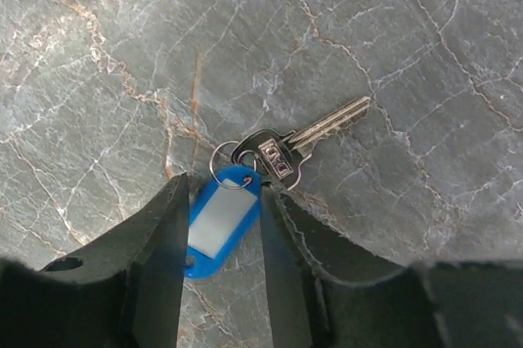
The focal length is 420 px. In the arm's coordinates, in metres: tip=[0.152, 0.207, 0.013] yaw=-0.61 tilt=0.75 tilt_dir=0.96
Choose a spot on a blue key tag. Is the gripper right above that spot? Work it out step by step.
Blue key tag: at (225, 208)
Spot straight below the gripper: (223, 180)
Gap right in the picture ~ 0.001 m
Gap up in the picture ~ -0.010 m
Picture right, in the arm's axes = (cos(yaw), sin(yaw)) = (cos(-0.61), sin(-0.61)) = (0.820, -0.573)
Picture up, in the arm's axes = (-sin(yaw), cos(yaw)) = (0.573, 0.820)
Move = gap right * picture right + gap up * picture up = 0.001 * (0.820, -0.573) + (-0.010) * (0.573, 0.820) = (-0.005, -0.009) m
Goal = tip + move = (0.152, 0.207) + (-0.005, -0.009) = (0.147, 0.198) m
Length of the move = sqrt((-0.005)**2 + (-0.009)**2) = 0.010 m
Lined up (within 0.02 m)? 0.010 < 0.02, so yes
